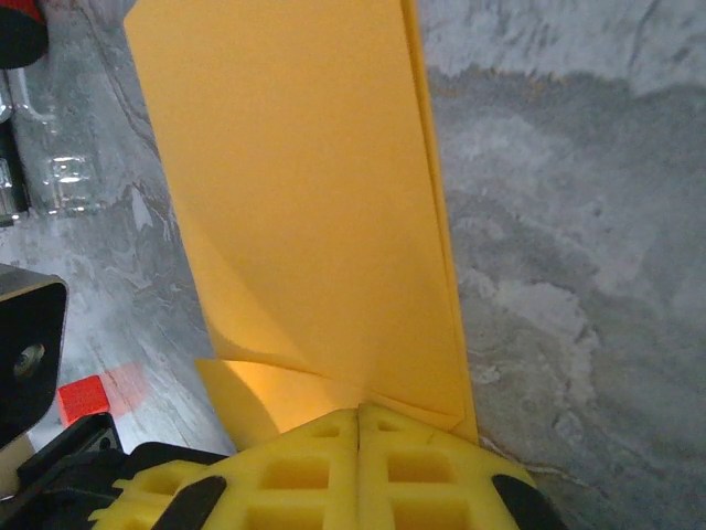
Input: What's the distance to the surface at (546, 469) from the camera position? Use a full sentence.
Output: The camera sees the surface at (546, 469) at a depth of 6.5 cm.
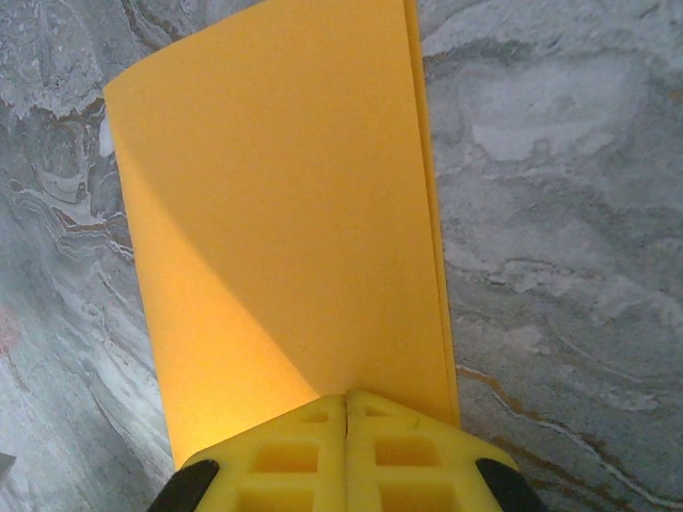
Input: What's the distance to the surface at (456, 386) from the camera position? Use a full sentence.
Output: The camera sees the surface at (456, 386) at a depth of 8.0 cm.
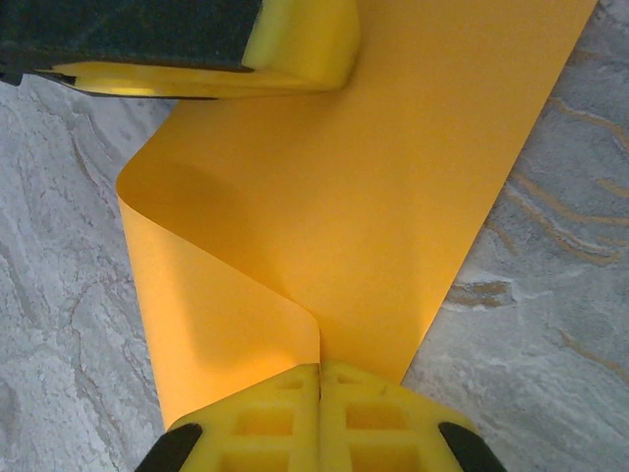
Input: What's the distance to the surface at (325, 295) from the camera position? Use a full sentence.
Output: The camera sees the surface at (325, 295) at a depth of 9.7 cm.
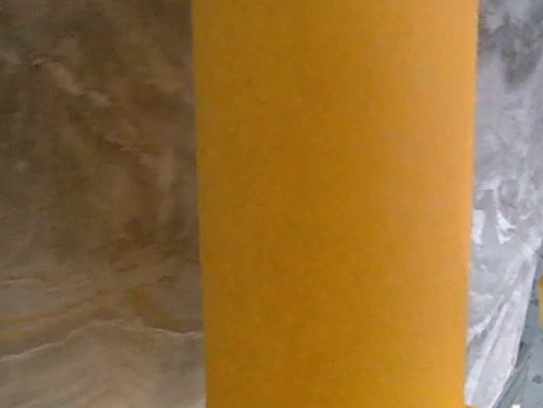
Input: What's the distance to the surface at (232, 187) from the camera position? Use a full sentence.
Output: The camera sees the surface at (232, 187) at a depth of 6.1 cm.
